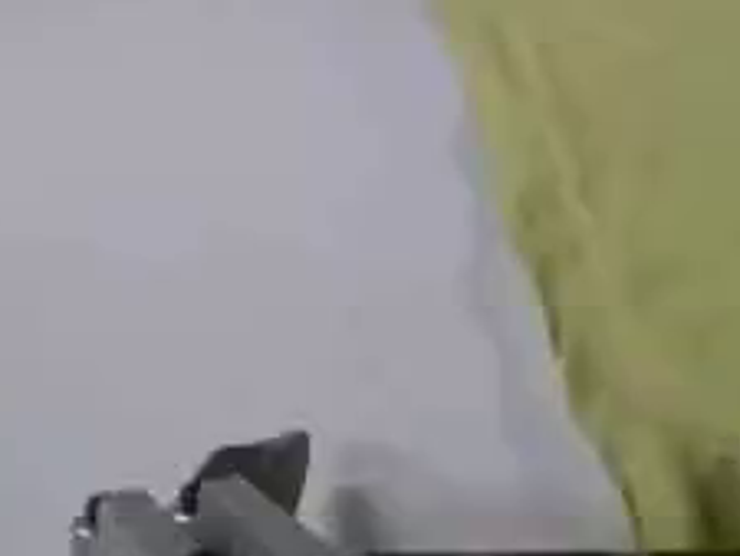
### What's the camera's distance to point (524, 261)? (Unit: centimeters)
29.1 centimeters

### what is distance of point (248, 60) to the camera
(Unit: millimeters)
415 millimeters

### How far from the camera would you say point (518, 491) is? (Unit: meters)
0.234 meters

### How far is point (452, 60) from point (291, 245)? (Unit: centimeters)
11.6 centimeters

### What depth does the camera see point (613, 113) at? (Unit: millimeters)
344 millimeters

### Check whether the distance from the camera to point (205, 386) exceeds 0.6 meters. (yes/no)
no

